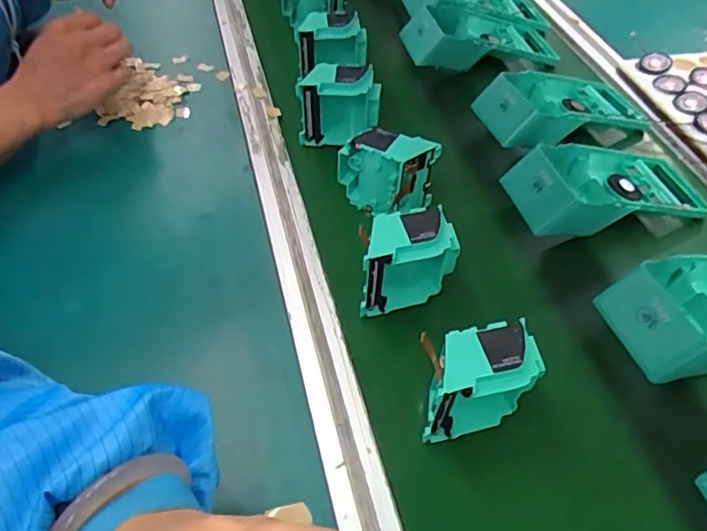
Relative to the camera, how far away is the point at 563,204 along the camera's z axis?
0.468 metres

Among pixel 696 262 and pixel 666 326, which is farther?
pixel 696 262

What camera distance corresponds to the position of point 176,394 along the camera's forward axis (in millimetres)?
269

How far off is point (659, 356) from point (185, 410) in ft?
1.046

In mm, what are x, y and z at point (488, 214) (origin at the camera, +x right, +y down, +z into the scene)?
(129, -49, 530)

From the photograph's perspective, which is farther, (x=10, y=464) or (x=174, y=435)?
(x=174, y=435)

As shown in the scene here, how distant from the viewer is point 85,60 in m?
0.500

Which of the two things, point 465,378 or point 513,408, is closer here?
point 465,378

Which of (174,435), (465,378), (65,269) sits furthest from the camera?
(65,269)

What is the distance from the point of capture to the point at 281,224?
1.612 feet

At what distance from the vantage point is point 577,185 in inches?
20.72

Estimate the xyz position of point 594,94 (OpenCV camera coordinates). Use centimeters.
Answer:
(27.3, -19.4, 62.5)

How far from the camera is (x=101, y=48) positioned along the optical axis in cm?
52.4

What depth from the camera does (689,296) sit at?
0.445m

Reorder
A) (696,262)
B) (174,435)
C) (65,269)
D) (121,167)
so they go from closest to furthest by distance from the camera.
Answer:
(174,435)
(696,262)
(65,269)
(121,167)

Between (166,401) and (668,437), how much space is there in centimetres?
34.0

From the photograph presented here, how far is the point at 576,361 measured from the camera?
16.61 inches

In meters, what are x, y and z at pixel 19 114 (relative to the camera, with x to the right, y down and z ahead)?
(-0.311, -0.141, 0.514)

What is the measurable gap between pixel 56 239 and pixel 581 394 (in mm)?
473

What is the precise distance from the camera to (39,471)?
0.771ft

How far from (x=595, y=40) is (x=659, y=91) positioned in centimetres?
18.6

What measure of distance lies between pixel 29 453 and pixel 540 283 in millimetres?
381

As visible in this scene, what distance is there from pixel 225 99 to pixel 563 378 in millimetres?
441
